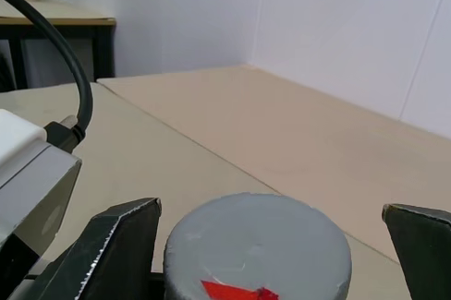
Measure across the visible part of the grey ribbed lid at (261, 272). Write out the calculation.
Real size ≈ 4.0 cm
Opposite edges: (164, 272), (350, 272)
Size in the image = 350 - 164 = 186 px
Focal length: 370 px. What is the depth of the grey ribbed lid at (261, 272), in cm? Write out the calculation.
Distance = focal length × real size / size in the image = 370 × 4.0 / 186 = 8.0 cm
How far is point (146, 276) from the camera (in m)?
0.095
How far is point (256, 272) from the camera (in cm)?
7.6
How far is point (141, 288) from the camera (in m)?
0.091
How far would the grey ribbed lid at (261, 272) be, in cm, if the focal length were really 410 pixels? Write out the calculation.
Distance = focal length × real size / size in the image = 410 × 4.0 / 186 = 8.8 cm
